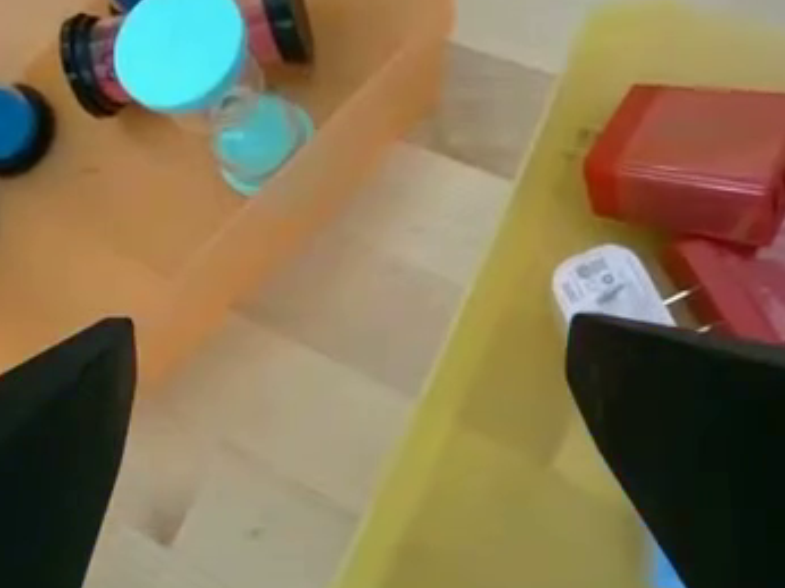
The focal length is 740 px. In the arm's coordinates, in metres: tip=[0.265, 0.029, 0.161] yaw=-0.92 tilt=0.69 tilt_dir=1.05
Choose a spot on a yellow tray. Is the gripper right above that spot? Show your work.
Yellow tray: at (479, 432)
Spot straight below the gripper: (464, 394)
Offset right in the image ~ 0.005 m
Offset up in the image ~ -0.013 m
Image right, in the arm's axes = (cos(yaw), sin(yaw)) = (cos(-0.92), sin(-0.92)) = (0.606, -0.796)
Image up, in the arm's axes = (-sin(yaw), cos(yaw)) = (0.796, 0.606)
Move = offset right * image right + offset up * image up = 0.005 * (0.606, -0.796) + (-0.013) * (0.796, 0.606) = (-0.007, -0.012) m
Target = tip + move = (0.265, 0.029) + (-0.007, -0.012) = (0.258, 0.017) m
Length of the move = sqrt((-0.007)**2 + (-0.012)**2) = 0.014 m
Lined up (within 0.02 m)? 0.014 < 0.02, so yes
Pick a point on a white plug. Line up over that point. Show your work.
White plug: at (613, 291)
Spot straight below the gripper: (464, 394)
Offset right in the image ~ 0.050 m
Offset up in the image ~ 0.028 m
Image right, in the arm's axes = (cos(yaw), sin(yaw)) = (cos(-0.92), sin(-0.92)) = (0.606, -0.796)
Image up, in the arm's axes = (-sin(yaw), cos(yaw)) = (0.796, 0.606)
Move = offset right * image right + offset up * image up = 0.050 * (0.606, -0.796) + 0.028 * (0.796, 0.606) = (0.053, -0.023) m
Target = tip + move = (0.265, 0.029) + (0.053, -0.023) = (0.318, 0.006) m
Length of the move = sqrt(0.053**2 + (-0.023)**2) = 0.058 m
Lined up to begin with (within 0.02 m)? 0.058 >= 0.02, so no
